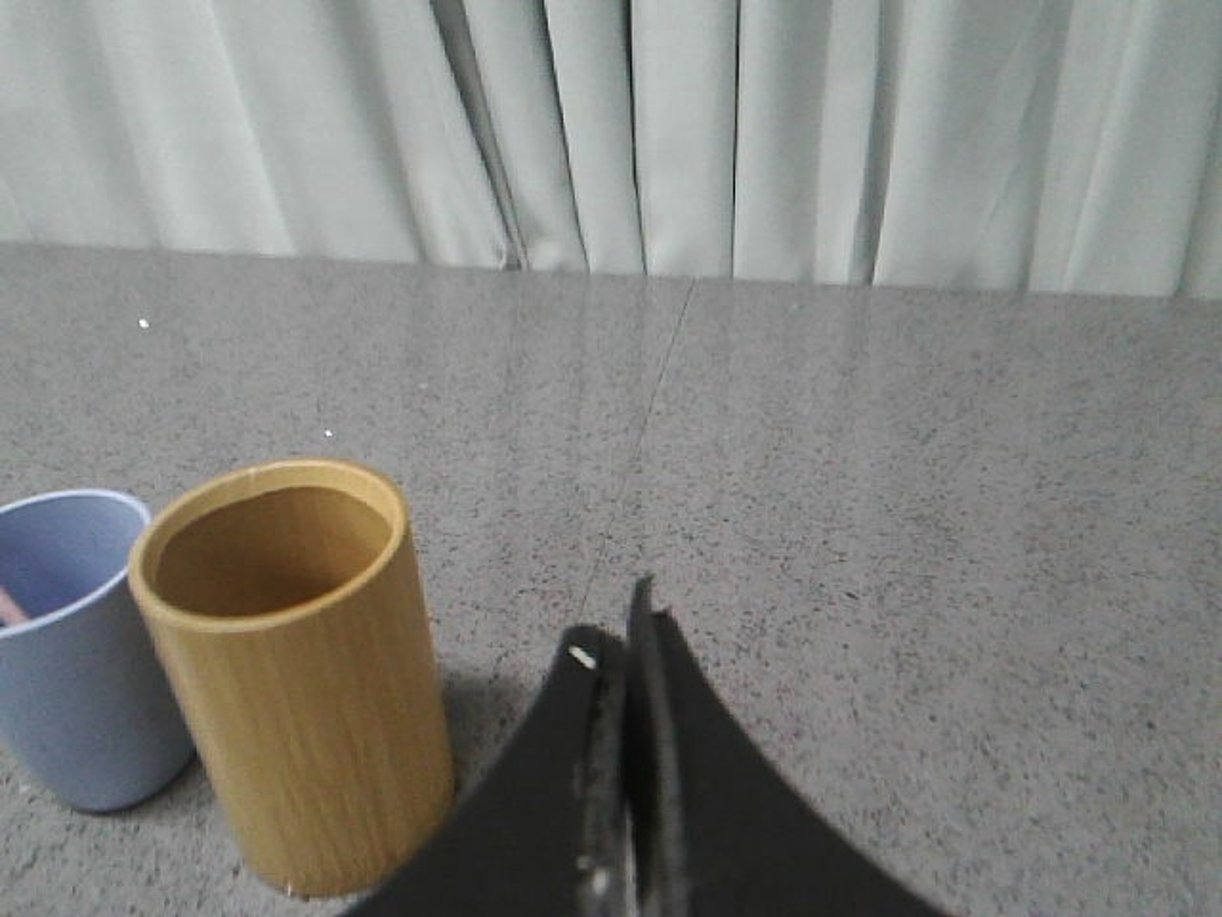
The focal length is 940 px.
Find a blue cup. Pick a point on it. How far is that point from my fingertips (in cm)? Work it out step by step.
Where the fingertips would meet: at (629, 694), depth: about 11.7 cm
Blue cup: at (90, 717), depth: about 32.2 cm
Ahead = object depth - fingertip depth = 32.2 - 11.7 = 20.5 cm
Right of the fingertips: about -17.7 cm
Down from the fingertips: about 6.3 cm
Total distance = sqrt(ahead^2 + right^2 + down^2) = sqrt(20.5^2 + (-17.7)^2 + 6.3^2) = 27.8 cm
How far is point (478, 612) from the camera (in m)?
0.44
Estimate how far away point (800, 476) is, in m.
0.52
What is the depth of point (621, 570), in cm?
46.2
